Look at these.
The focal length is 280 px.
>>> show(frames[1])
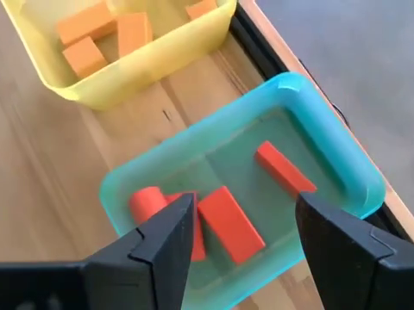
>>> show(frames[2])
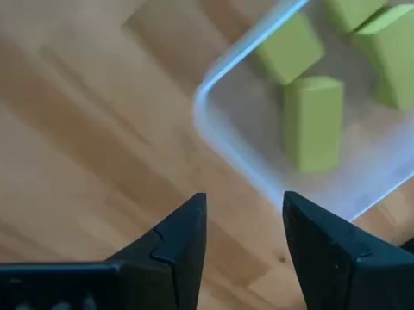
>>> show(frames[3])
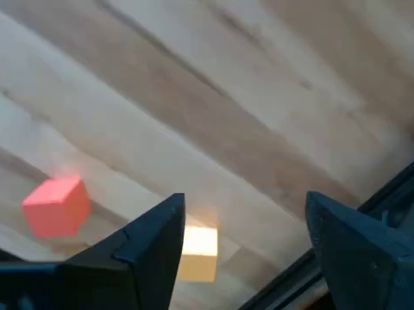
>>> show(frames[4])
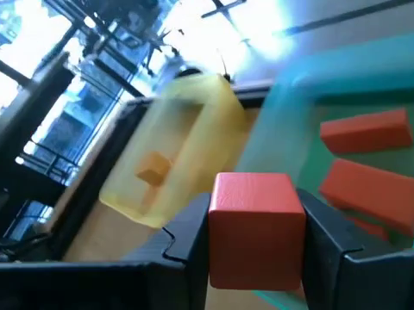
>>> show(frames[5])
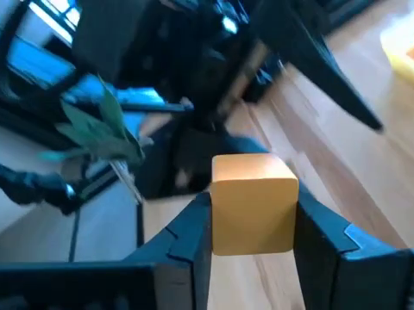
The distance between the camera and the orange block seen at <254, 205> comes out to 9 centimeters.
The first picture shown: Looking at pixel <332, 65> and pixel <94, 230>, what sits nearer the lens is pixel <94, 230>.
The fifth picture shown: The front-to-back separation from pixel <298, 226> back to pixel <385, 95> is 34 centimeters.
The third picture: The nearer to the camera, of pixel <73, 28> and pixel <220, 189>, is pixel <73, 28>.
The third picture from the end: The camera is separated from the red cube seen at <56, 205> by 19 centimeters.
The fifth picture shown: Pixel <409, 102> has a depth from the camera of 40 centimeters.
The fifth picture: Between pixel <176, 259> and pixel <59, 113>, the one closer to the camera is pixel <176, 259>.
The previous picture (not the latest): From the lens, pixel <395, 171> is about 20 centimeters away.
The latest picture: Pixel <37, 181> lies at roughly 73 centimeters from the camera.
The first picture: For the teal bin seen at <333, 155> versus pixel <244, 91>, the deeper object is pixel <244, 91>.
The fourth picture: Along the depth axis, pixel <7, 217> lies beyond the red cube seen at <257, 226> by 69 centimeters.
